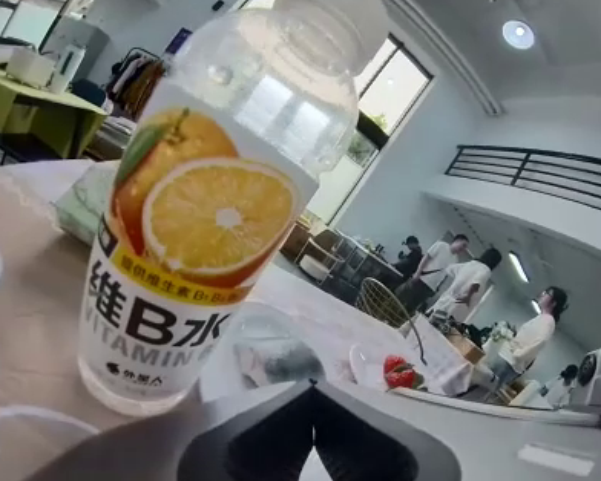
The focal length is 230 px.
What's the depth of point <497, 94> in this frame?
Around 3.34 m
Now determine: point <422, 141> or point <206, 304>, which is farther from the camera?
Point <422, 141>
Distance of point <494, 160> from the lens?
Around 3.20 m
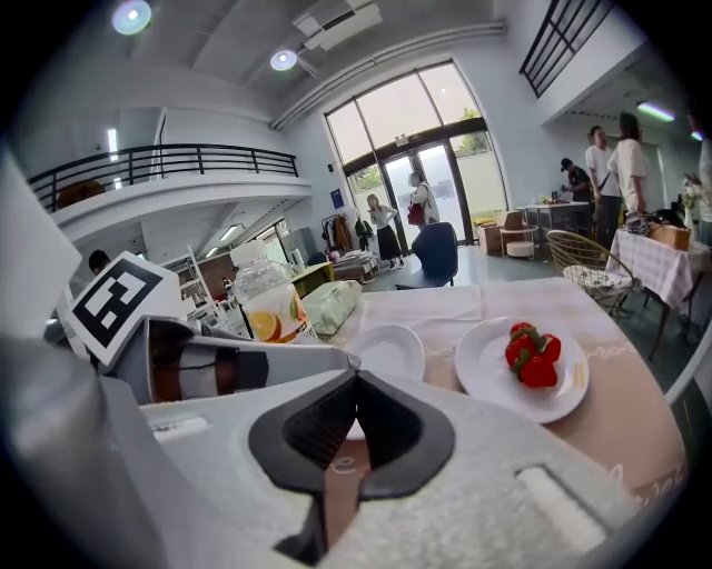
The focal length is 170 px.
What's the depth of point <226, 149> in this frame?
Around 2.30 m
Now determine: point <444, 165> or point <477, 261>, which is farther from the camera?
Point <444, 165>
Distance of point <431, 300> from the lens?
Around 0.31 m
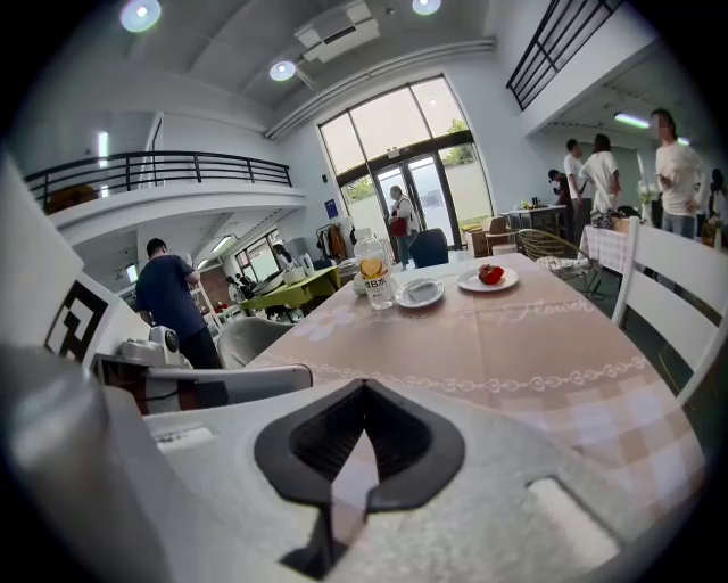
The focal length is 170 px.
What's the depth of point <402, 162> in this frame?
Around 3.35 m
Now determine: point <487, 174> or point <247, 392>, which is farther from the camera?
Point <487, 174>
Distance of point <456, 166> from the lens?
Around 3.10 m
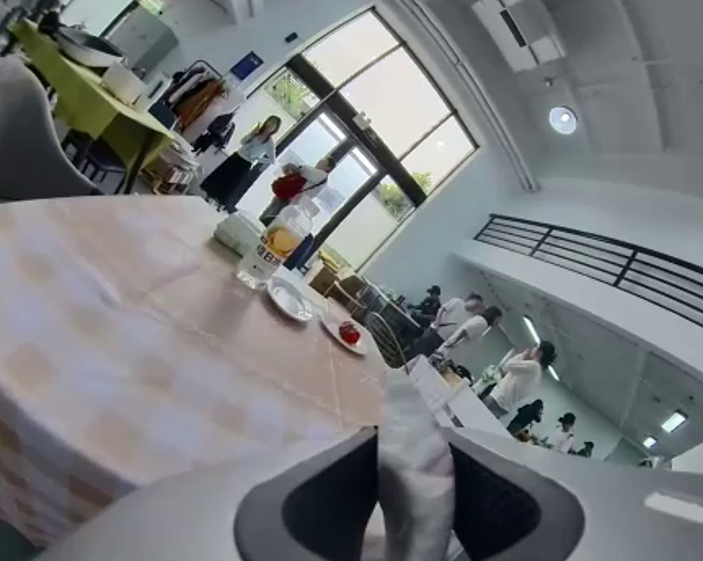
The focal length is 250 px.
What's the depth of point <397, 209> in this frame?
Around 4.67 m
Now determine: point <212, 419> or point <592, 338>, which is farther from the camera?
Point <592, 338>
Distance of point <594, 436> from the lens?
Around 3.02 m
